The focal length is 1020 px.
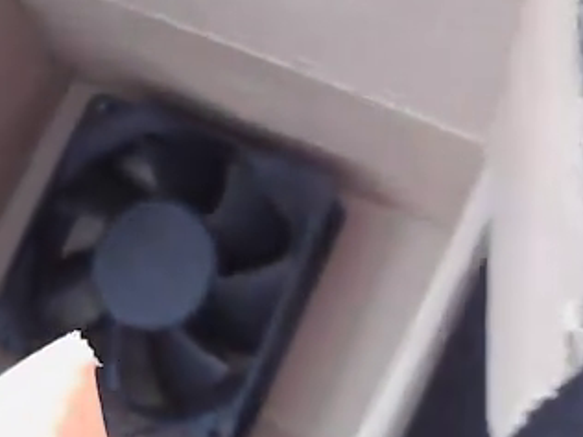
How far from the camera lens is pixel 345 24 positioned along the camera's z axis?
0.250 m

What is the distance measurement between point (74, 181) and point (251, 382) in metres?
0.091

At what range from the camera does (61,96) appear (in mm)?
374

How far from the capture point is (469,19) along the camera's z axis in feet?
0.729

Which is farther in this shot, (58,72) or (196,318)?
(58,72)

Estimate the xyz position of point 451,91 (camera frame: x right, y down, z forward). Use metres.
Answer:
(0.041, -0.033, 0.257)

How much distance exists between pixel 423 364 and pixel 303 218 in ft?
0.294

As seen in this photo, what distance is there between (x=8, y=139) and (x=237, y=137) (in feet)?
0.274

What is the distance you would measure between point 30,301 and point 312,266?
0.095 meters

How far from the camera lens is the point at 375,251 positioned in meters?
0.344

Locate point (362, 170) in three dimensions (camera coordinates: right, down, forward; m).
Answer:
(0.023, -0.016, 0.331)

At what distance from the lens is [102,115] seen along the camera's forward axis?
0.340 metres

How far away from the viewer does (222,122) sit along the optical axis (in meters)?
0.350

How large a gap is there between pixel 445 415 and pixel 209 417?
3.03 inches

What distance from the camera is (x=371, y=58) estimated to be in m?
0.259

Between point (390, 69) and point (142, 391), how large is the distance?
13.3cm

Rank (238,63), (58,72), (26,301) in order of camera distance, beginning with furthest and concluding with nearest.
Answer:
1. (58,72)
2. (26,301)
3. (238,63)

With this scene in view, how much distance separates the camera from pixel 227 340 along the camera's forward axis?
0.324m

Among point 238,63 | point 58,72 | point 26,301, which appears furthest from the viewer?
point 58,72

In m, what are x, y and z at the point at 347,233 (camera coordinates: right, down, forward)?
(0.019, 0.005, 0.347)

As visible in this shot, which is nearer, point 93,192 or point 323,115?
point 323,115

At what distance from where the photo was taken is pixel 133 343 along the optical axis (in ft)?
1.062
